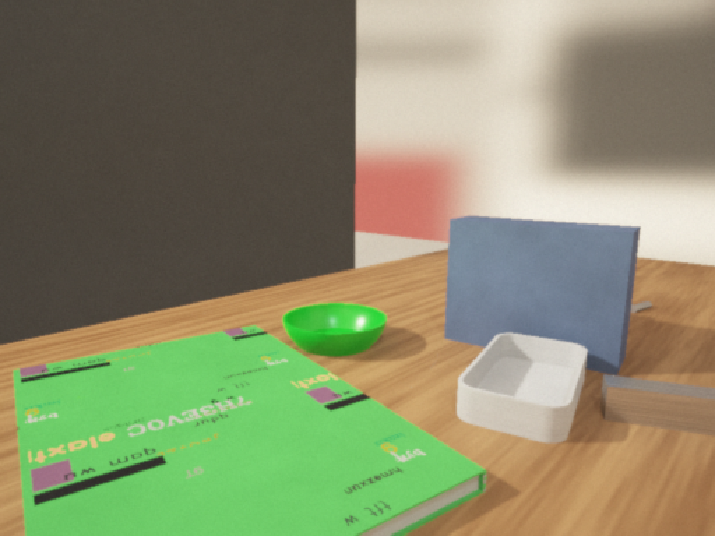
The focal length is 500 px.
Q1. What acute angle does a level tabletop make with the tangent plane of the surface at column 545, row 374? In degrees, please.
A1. 0

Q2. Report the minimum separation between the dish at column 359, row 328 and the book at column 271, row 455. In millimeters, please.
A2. 8

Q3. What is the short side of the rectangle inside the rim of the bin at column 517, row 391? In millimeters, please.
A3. 52

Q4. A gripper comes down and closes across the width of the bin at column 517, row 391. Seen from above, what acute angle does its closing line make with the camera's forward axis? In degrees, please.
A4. 61

